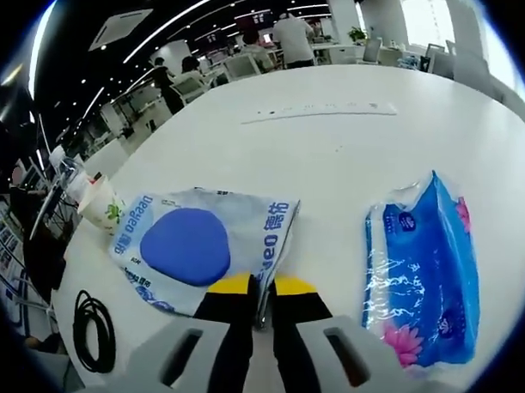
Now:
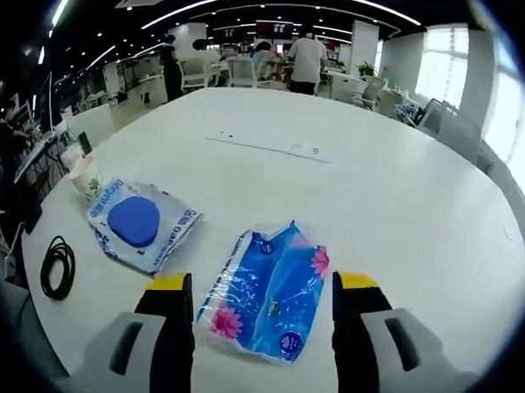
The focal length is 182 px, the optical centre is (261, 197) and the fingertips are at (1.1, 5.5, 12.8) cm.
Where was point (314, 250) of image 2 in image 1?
[456, 204]
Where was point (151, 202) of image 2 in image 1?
[203, 210]
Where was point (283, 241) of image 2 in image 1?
[436, 201]
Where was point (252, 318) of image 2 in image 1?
[431, 323]
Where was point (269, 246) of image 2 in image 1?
[409, 219]
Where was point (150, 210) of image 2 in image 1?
[206, 223]
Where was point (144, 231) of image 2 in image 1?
[208, 258]
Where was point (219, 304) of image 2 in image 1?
[383, 328]
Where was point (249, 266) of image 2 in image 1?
[402, 255]
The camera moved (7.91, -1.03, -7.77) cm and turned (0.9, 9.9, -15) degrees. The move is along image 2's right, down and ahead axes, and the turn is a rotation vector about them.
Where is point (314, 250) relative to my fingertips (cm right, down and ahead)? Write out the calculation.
In image 1: (456, 204)
Lens distortion: too large to triangulate
Estimated depth ~ 18.3 cm
Right of the camera ~ 5.7 cm
Down from the camera ~ 5.6 cm
From the fingertips = (right, down, depth) - fingertips = (5.7, 5.6, 18.3) - (1.1, 5.5, 12.8) = (4.6, 0.1, 5.5) cm
Between the fingers? no
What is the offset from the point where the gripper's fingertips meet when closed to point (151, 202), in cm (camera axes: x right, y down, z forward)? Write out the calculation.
In image 1: (203, 210)
Lens distortion: too large to triangulate
Estimated depth ~ 24.0 cm
Right of the camera ~ -16.6 cm
Down from the camera ~ 0.6 cm
From the fingertips = (right, down, depth) - fingertips = (-16.6, 0.6, 24.0) - (1.1, 5.5, 12.8) = (-17.7, -4.9, 11.2) cm
Between the fingers? no
